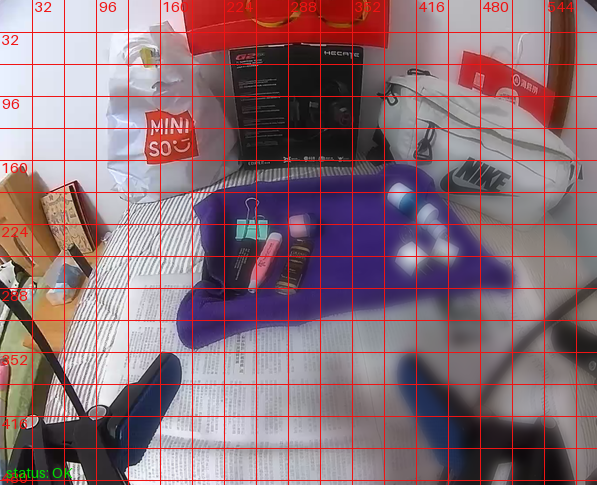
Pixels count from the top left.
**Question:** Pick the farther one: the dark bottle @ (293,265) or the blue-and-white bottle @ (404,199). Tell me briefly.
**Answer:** That would be the blue-and-white bottle.

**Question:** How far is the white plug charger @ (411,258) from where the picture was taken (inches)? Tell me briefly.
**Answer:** Maybe 11 inches.

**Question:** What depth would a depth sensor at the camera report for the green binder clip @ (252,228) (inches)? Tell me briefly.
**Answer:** The green binder clip @ (252,228) sits about 14 inches away.

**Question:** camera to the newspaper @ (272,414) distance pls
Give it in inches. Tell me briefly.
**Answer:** I'd say 8 inches.

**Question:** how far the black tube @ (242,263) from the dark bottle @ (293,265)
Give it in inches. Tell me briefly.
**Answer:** Straight line: 2 inches.

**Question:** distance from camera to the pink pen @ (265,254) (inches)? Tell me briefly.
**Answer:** Maybe 12 inches.

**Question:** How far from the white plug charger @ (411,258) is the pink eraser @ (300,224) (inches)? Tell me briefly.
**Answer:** 5 inches or so.

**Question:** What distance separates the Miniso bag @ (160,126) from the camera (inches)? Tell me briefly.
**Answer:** Looks like 14 inches.

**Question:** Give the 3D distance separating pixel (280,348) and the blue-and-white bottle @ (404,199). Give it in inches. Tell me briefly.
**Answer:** That's roughly 10 inches.

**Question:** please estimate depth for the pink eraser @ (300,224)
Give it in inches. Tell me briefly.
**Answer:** It's roughly 13 inches from the lens.

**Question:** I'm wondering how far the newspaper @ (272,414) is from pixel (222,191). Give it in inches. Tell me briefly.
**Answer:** Looks like 12 inches.

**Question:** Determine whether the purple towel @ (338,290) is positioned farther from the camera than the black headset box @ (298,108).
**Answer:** no

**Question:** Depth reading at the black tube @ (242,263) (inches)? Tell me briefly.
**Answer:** The depth is 12 inches.

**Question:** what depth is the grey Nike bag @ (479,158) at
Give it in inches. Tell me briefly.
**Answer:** Roughly 14 inches from the viewpoint.

